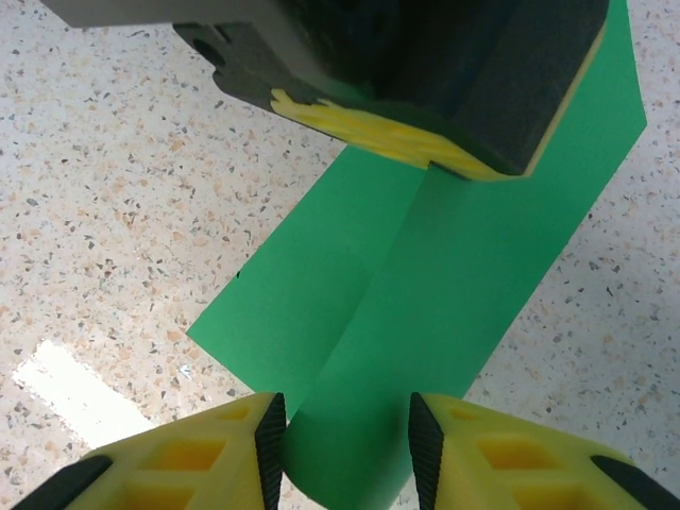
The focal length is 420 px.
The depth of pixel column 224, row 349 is 154 millimetres.
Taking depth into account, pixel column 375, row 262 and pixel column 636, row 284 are 110 millimetres apart.
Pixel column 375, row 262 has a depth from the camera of 159 millimetres.
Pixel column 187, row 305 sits 158 millimetres from the camera.
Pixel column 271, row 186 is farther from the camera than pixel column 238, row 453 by 104 millimetres.
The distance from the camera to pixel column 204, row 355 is 156 millimetres.
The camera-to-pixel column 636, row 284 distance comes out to 170 millimetres.
